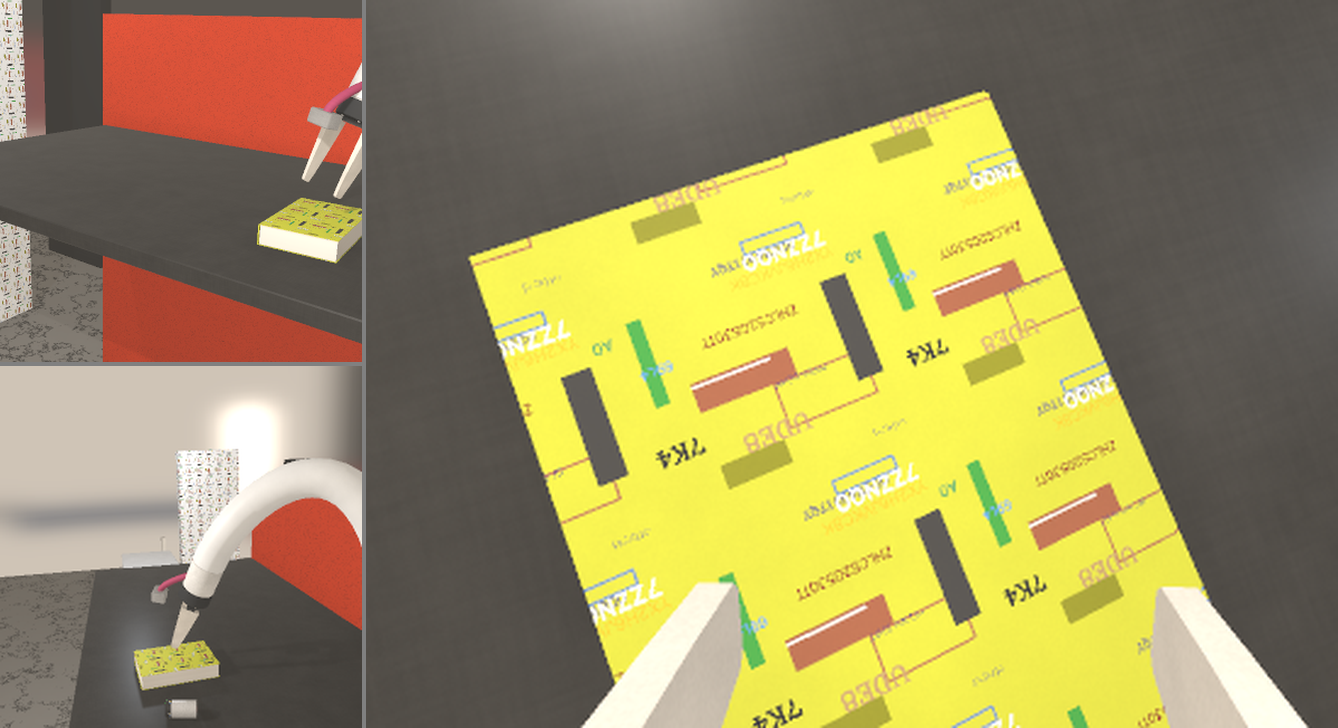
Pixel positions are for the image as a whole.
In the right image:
(1) Compute the norm of the vector from the point at <887, 232> to the book @ <866, 508>. Tell me briefly.
Solution: Roughly 6.4 centimetres in a straight line.
(2) the point at <672, 100> or the book @ <866, 508> nearer to camera
Tell me briefly.
Solution: The book @ <866, 508>, I think.
(3) How much distance separates the camera from the point at <1139, 609>? Tell me briefly.
Solution: 15.0 centimetres, roughly.
(4) What's the distance from my viewpoint to the point at <852, 271>? Tell me briefly.
Solution: It's 15.3 centimetres away.
(5) Can you tell how far the point at <887, 232> is from the camera? Tell me briefly.
Solution: Close to 15.4 centimetres.
